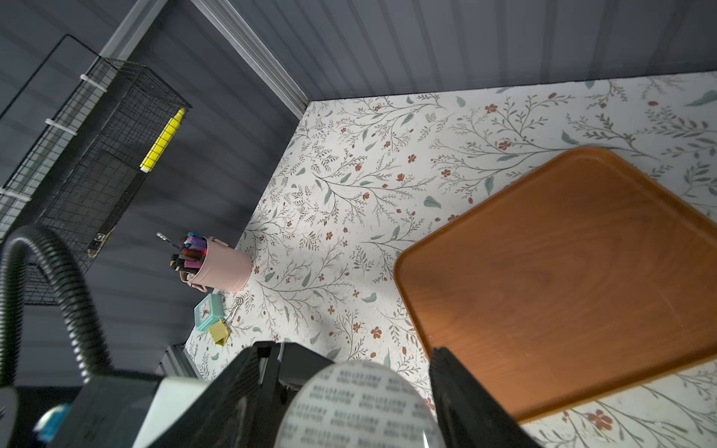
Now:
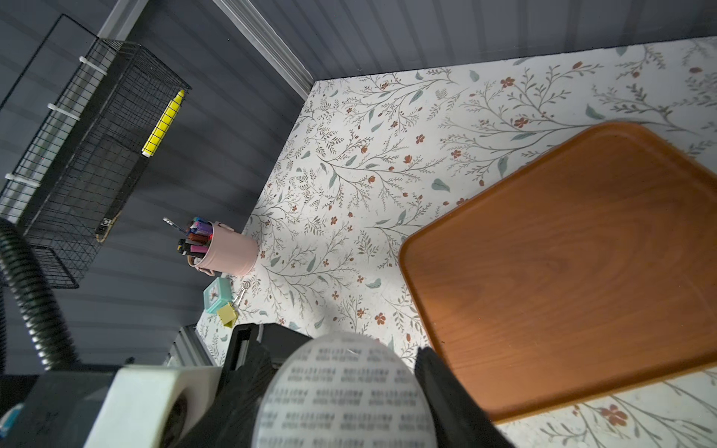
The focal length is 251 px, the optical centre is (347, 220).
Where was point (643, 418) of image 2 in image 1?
[626, 421]
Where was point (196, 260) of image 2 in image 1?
[189, 276]
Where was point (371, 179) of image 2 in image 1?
[365, 196]
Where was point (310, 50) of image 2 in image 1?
[306, 73]
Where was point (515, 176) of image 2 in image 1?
[501, 194]
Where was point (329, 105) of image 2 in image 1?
[324, 125]
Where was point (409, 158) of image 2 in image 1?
[402, 177]
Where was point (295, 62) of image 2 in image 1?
[291, 83]
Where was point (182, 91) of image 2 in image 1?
[182, 109]
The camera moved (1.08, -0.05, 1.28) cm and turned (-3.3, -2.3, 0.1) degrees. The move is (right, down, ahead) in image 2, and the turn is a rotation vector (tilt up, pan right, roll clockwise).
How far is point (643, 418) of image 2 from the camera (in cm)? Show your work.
Same point in image 1: (626, 421)
Lens distortion: small, but non-square pixels can throw off triangulation
Depth by eye ≈ 21.6 cm
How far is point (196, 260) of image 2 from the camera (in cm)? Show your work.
Same point in image 1: (189, 276)
Lens distortion: small
With the camera's turn undone = (189, 276) rotated by (3.3, 2.3, -0.1) degrees = (204, 260)
Parallax in x = 204 - 196 = 8 px, too small to triangulate
Depth by eye ≈ 51.4 cm
